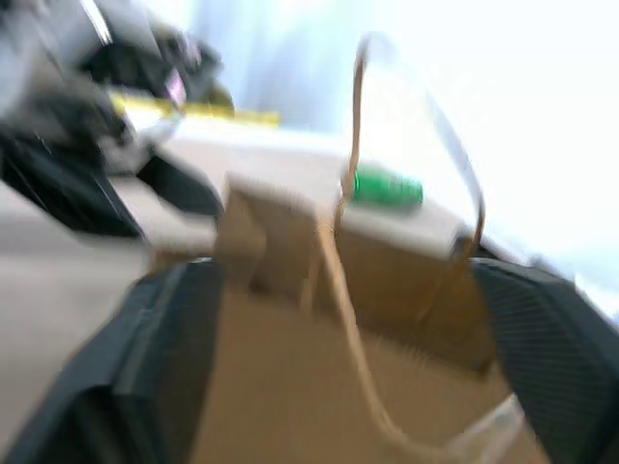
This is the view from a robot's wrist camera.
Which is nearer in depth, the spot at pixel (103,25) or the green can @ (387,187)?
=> The spot at pixel (103,25).
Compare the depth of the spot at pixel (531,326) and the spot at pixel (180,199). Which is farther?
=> The spot at pixel (180,199).
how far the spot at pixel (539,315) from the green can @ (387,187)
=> 54.0 cm.
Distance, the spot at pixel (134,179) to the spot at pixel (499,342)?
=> 21.0 cm.
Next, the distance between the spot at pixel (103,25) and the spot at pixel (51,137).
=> 5.2 cm.
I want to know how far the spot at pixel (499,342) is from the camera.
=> 8.9 cm.
